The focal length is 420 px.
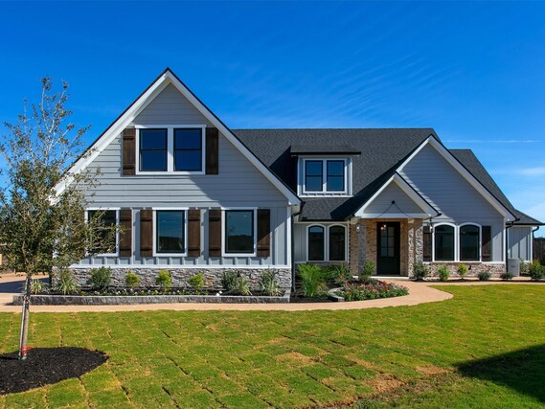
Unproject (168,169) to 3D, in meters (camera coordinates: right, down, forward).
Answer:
(-3.83, -1.30, 15.33)

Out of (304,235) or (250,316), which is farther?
(304,235)

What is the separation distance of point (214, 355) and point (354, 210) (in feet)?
42.4

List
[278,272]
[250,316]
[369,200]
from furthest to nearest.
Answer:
[369,200] → [278,272] → [250,316]

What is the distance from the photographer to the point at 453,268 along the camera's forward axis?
2037 cm

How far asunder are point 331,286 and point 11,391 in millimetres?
12350

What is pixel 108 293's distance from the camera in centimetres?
1388

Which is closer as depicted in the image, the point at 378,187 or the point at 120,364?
the point at 120,364

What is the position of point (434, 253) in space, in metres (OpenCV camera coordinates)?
(7.94, 2.39, 20.42)

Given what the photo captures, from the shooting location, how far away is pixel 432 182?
67.3 ft

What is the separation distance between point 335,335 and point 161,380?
3.81 m

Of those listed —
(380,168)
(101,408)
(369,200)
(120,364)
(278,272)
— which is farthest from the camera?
(380,168)

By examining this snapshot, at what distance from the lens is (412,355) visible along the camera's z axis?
23.3 feet

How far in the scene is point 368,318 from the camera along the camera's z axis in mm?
10197

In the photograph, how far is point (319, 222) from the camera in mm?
19737

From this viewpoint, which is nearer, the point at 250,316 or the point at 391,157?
the point at 250,316

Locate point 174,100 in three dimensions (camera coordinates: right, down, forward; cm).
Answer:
(-357, -382, 1528)

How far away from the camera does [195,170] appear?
603 inches

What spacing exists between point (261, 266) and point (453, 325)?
7.21m

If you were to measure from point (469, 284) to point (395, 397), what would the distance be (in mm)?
13839

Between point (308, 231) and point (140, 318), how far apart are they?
11128 mm

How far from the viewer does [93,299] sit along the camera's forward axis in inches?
503

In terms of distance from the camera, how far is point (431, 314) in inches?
420
